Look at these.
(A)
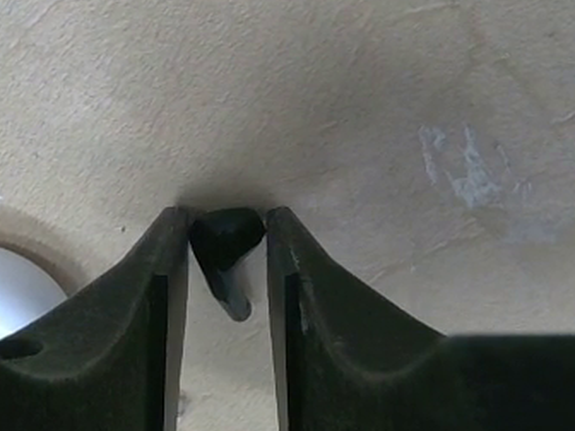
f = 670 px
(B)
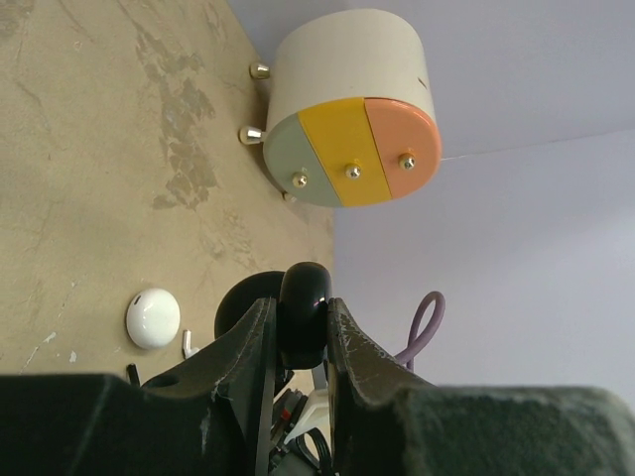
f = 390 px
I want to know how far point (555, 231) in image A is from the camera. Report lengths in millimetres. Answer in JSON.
{"estimate_mm": 162}
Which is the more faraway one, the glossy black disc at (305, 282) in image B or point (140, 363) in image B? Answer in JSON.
{"estimate": "point (140, 363) in image B"}
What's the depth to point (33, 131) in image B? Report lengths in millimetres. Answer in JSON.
{"estimate_mm": 245}
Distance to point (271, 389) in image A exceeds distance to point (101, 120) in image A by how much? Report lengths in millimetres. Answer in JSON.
{"estimate_mm": 49}
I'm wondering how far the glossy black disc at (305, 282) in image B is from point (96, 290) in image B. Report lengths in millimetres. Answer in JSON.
{"estimate_mm": 206}
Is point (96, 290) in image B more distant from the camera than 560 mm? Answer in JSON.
{"estimate": false}
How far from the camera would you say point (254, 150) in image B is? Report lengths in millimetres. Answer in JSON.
{"estimate_mm": 555}
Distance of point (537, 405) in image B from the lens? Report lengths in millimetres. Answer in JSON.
{"estimate_mm": 33}
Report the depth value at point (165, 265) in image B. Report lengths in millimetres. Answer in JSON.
{"estimate_mm": 351}
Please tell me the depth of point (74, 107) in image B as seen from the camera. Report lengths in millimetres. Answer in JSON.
{"estimate_mm": 275}
